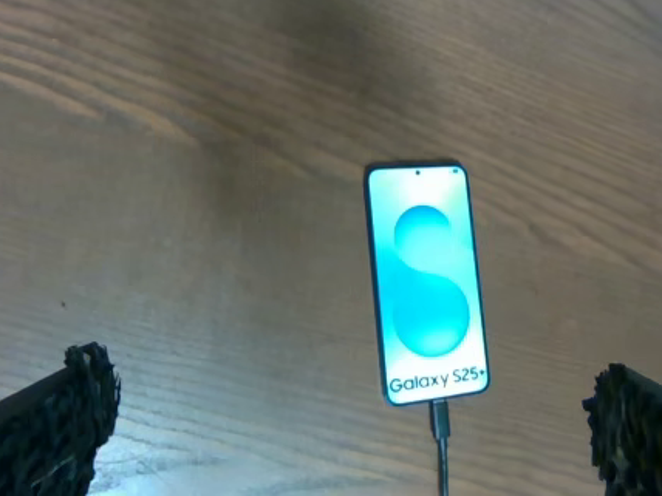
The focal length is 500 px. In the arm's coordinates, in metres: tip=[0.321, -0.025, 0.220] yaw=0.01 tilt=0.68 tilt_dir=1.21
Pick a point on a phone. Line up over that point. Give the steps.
Phone: pixel (419, 212)
Spot straight below the gripper: (246, 330)
Offset right in the image ≈ 0.112 m
Offset up in the image ≈ 0.079 m
Image right, in the arm's axes = (cos(yaw), sin(yaw)) = (cos(0.01), sin(0.01)) = (1.000, 0.010)
Image up, in the arm's axes = (-sin(yaw), cos(yaw)) = (-0.010, 1.000)
Move = offset right · image right + offset up · image up = 0.112 · (1.000, 0.010) + 0.079 · (-0.010, 1.000) = (0.111, 0.080) m
Goal = tip + move = (0.321, -0.025) + (0.111, 0.080) = (0.432, 0.055) m
Distance to move = √(0.111² + 0.080²) = 0.137 m
Lined up already (within 0.02 m)? 0.137 ≥ 0.02, so no
